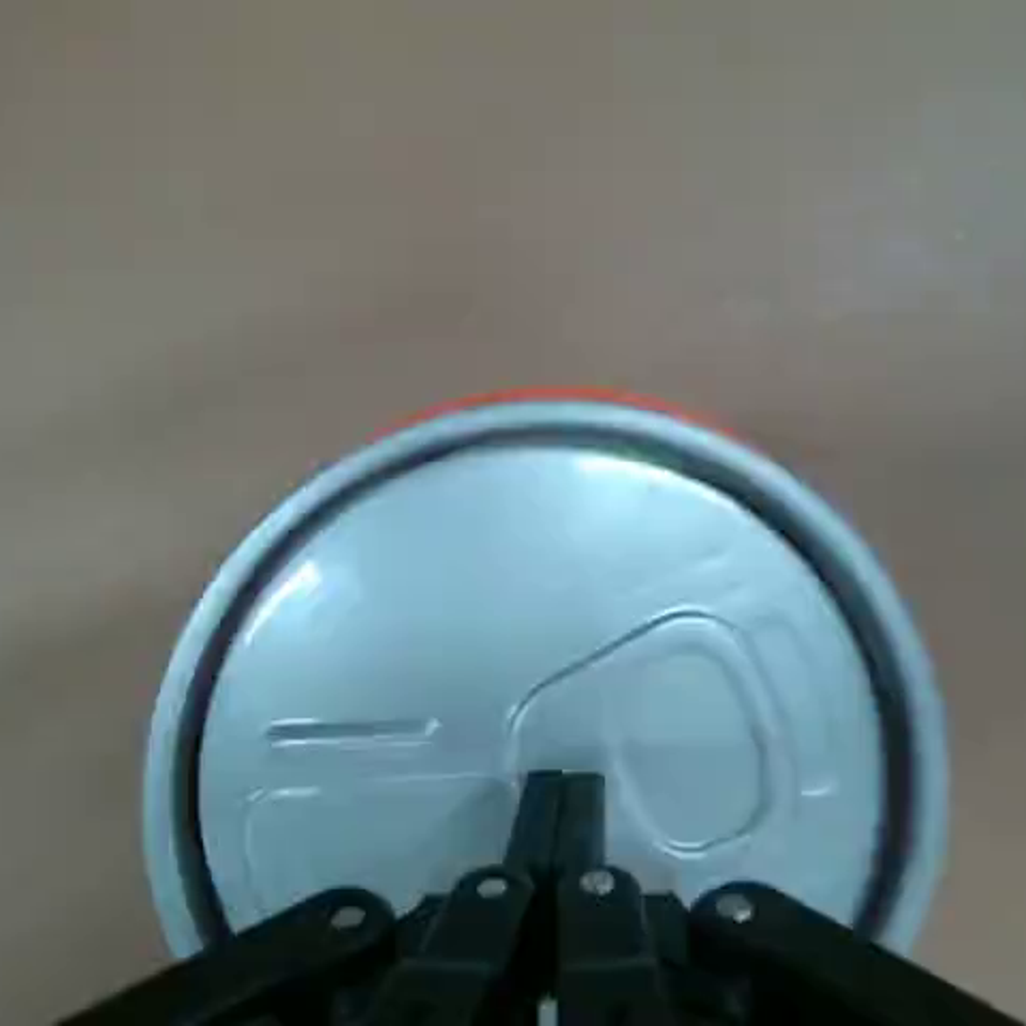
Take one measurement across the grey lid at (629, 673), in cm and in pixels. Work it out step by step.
Physical span ≈ 15.3 cm
Edges: (168, 678), (927, 671)
Span in pixels = √((927 - 168)² + (678 - 671)²) = 759 px
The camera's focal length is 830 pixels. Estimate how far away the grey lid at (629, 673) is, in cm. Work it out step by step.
Depth = focal length · physical span / span in pixels = 830 · 15.3 / 759 = 16.7 cm
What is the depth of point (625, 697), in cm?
16.4
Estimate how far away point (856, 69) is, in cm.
37.6
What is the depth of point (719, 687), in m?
0.17
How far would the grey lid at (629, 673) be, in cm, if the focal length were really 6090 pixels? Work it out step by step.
Depth = focal length · physical span / span in pixels = 6090 · 15.3 / 759 = 122.8 cm
